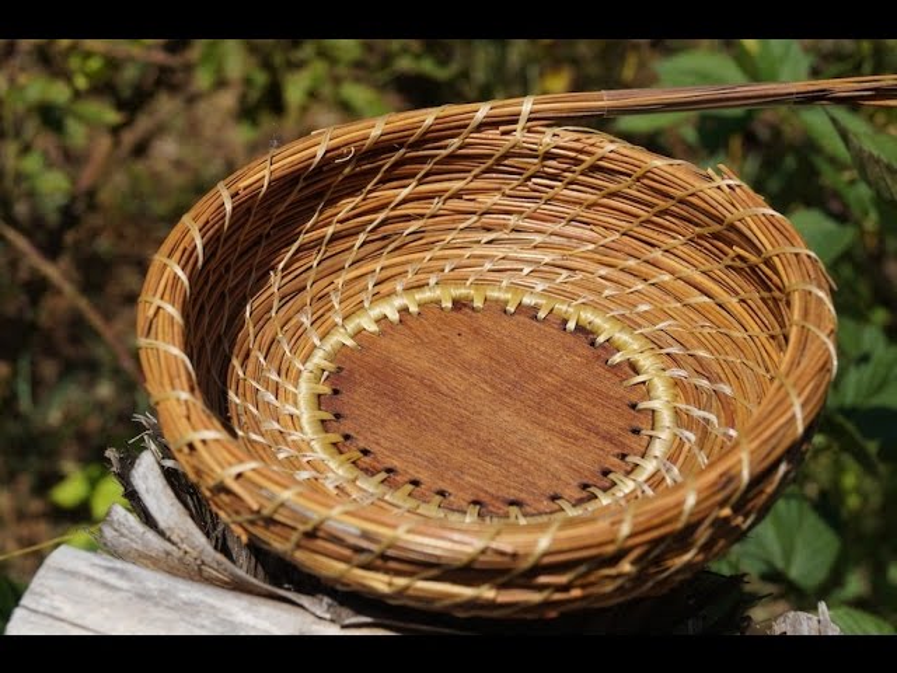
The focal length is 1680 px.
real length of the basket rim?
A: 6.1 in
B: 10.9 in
A: 6.1 in
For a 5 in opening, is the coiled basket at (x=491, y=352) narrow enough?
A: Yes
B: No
B: No
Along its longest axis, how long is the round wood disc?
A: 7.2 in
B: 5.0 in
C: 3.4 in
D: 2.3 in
C: 3.4 in
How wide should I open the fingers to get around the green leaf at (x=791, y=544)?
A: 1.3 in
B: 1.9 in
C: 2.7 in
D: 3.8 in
A: 1.3 in
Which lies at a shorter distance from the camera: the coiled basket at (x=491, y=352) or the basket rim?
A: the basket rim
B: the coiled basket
A: the basket rim
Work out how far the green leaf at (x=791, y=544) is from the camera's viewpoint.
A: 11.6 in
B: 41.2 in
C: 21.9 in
C: 21.9 in
